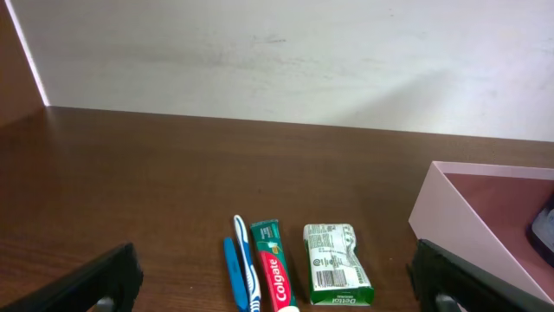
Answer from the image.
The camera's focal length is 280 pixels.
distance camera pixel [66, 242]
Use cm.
Around 31.0 centimetres.
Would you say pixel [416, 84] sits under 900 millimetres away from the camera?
Yes.
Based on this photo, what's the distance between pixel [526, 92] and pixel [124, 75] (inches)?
Around 33.3 inches.
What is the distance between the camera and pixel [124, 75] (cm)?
Around 60.7 centimetres.
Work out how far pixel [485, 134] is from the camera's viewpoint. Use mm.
Around 621 millimetres.
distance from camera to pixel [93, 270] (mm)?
Around 73 millimetres.
